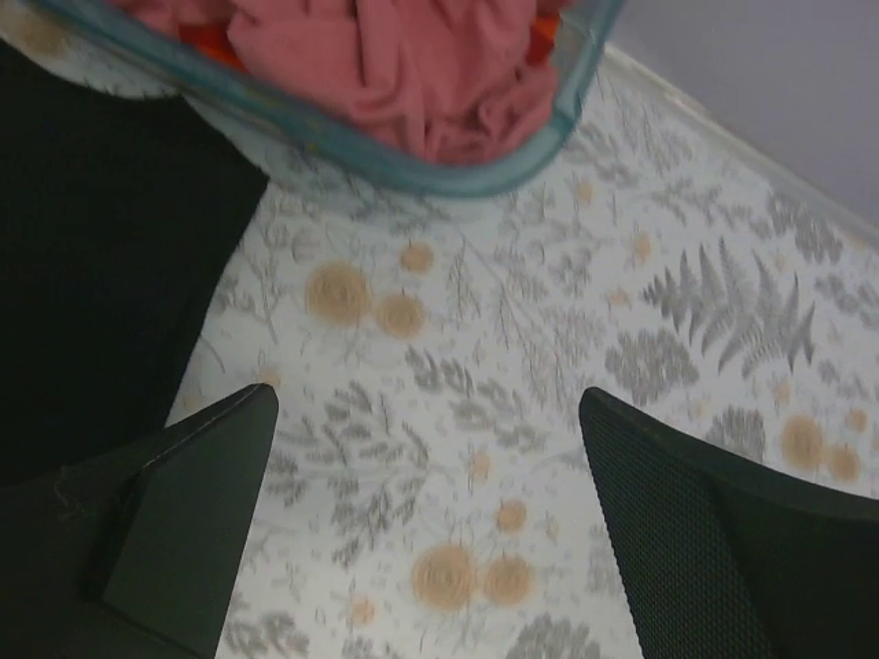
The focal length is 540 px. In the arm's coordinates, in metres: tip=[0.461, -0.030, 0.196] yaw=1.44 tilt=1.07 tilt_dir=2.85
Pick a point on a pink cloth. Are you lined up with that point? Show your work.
Pink cloth: at (431, 76)
Going straight down, the gripper lands at: (344, 414)
Gap right in the image ≈ 0.031 m
Gap up in the image ≈ 0.173 m
Image right, in the arm's axes = (cos(yaw), sin(yaw)) = (cos(1.44), sin(1.44)) = (0.130, 0.991)
Image up, in the arm's axes = (-sin(yaw), cos(yaw)) = (-0.991, 0.130)
Move = gap right × image right + gap up × image up = 0.031 × (0.130, 0.991) + 0.173 × (-0.991, 0.130) = (-0.167, 0.053) m
New position = tip + move = (0.461, -0.030) + (-0.167, 0.053) = (0.294, 0.023) m
Distance to move = √((-0.167)² + 0.053²) = 0.175 m
Lined up (within 0.02 m)? 0.175 ≥ 0.02, so no
